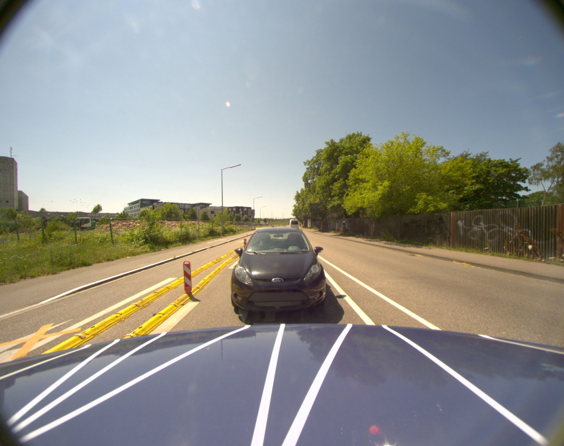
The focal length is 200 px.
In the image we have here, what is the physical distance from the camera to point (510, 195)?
138 feet

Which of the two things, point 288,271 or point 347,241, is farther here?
point 347,241

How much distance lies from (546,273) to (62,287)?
14.3m

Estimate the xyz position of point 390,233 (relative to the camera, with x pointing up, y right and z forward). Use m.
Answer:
(-0.64, 8.80, 16.16)

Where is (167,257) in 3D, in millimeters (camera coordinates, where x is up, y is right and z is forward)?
(-1638, -5788, 9941)

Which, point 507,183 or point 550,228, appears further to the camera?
point 507,183

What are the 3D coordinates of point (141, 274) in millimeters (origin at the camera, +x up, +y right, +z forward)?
(-1717, -4990, 6989)

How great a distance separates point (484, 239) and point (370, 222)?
34.1ft

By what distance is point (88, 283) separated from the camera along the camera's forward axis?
5.71 meters

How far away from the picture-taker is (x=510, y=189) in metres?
41.7

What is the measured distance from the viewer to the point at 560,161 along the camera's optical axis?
1782 inches

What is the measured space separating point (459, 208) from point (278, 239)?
5294 cm

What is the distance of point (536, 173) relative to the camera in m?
48.9

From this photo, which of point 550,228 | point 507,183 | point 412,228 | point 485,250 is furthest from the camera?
point 507,183

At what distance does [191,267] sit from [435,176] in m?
15.0

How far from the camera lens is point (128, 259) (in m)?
9.41

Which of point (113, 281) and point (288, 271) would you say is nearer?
point (288, 271)

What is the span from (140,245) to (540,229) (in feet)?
59.7

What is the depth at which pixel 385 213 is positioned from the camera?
16.6m

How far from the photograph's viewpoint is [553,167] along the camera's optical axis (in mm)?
45410

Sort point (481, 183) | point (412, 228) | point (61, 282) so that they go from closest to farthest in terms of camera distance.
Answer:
point (61, 282) < point (412, 228) < point (481, 183)

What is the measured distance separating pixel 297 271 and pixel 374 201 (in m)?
11.8

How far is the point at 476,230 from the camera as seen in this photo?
9677 millimetres
